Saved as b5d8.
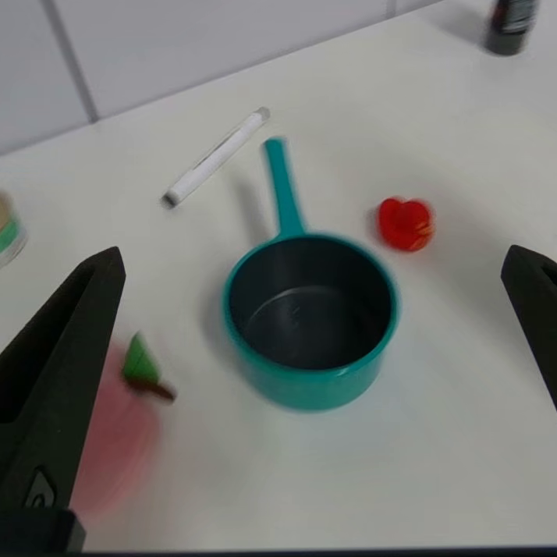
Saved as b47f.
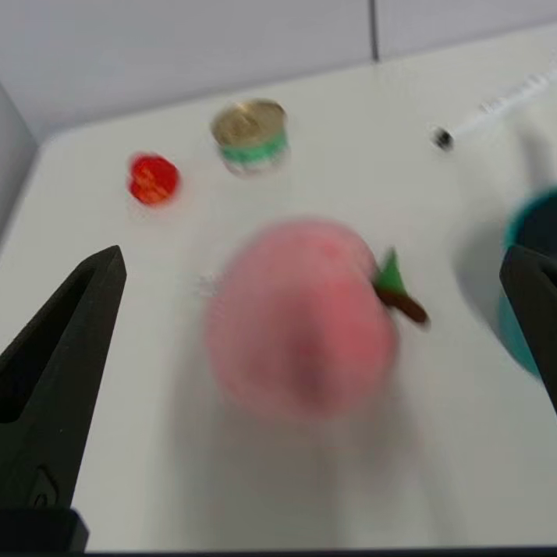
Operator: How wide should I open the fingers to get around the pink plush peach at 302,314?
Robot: Measured across, the pink plush peach at 302,314 comes to 9 cm.
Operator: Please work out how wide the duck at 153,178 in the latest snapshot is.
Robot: In reality, the duck at 153,178 in the latest snapshot is 4 cm wide.
